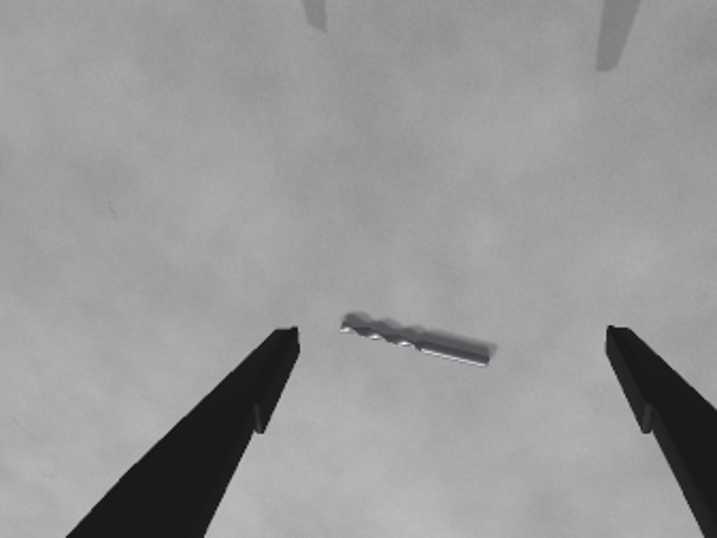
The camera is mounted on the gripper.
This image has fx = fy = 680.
- what is distance of the spot at pixel column 39, row 413 to the camera
I need it in cm. Reply in plain English.
- In this image, the depth of the spot at pixel column 39, row 413 is roughly 28.8 cm.
- Does the spot at pixel column 588, row 279 sit beyond the 40 cm mark from the camera? Answer yes or no.
- No.
- Estimate the true distance between the spot at pixel column 303, row 120 and the spot at pixel column 71, row 154. I need it in cm. Reply in plain English.
- The spot at pixel column 303, row 120 and the spot at pixel column 71, row 154 are 8.3 cm apart.
- Distance between the spot at pixel column 39, row 413 and the spot at pixel column 588, row 279 please
I need it in cm. Reply in plain English.
- As the crow flies, the spot at pixel column 39, row 413 to the spot at pixel column 588, row 279 is 22.0 cm.
- How far does the spot at pixel column 598, row 398 lie from the point of view of this shot in cm? Reply in plain English.
- From where the picture was taken, the spot at pixel column 598, row 398 is about 22.5 cm away.
- Work out how far the spot at pixel column 303, row 407 is from the camera's viewpoint. I need it in cm. Reply in plain English.
- Measured from the camera, the spot at pixel column 303, row 407 is 25.6 cm away.
